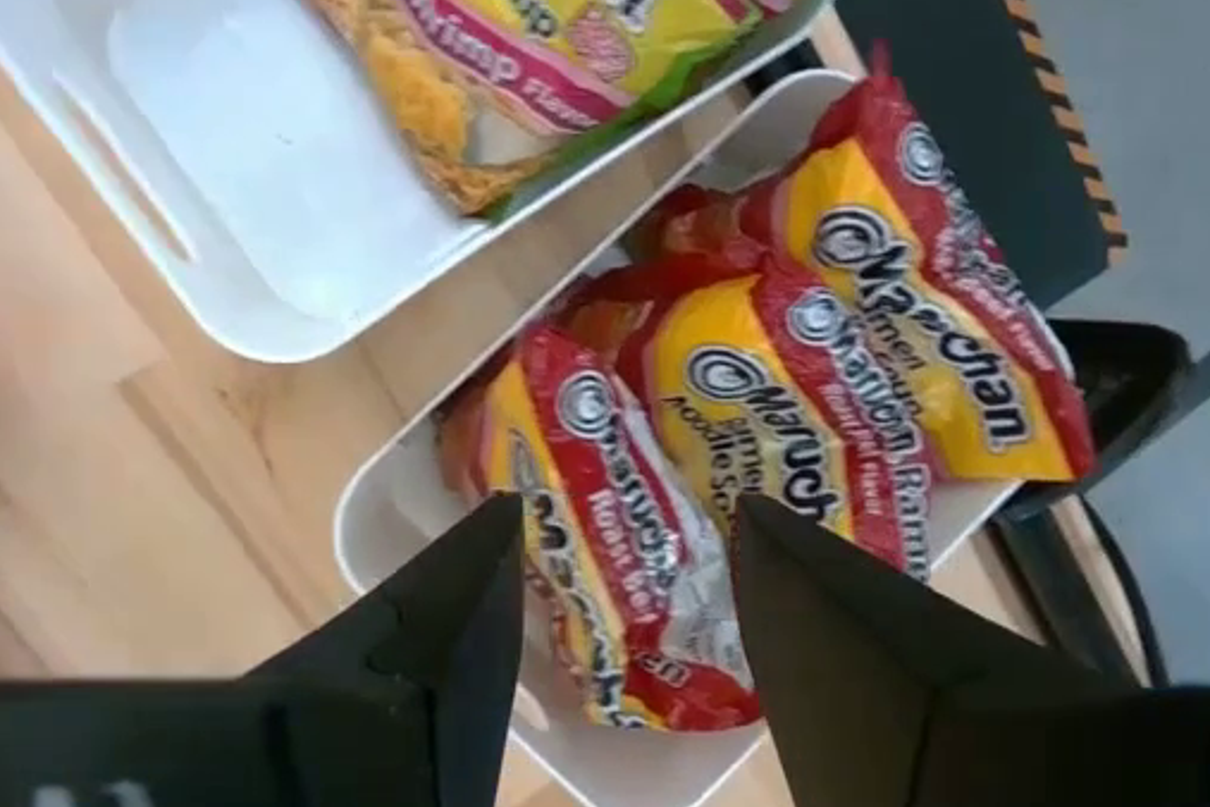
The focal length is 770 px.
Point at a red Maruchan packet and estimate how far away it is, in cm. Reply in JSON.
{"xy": [545, 428], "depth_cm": 18.2}
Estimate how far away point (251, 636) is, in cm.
27.7
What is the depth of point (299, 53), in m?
0.25
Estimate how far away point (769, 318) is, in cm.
18.8
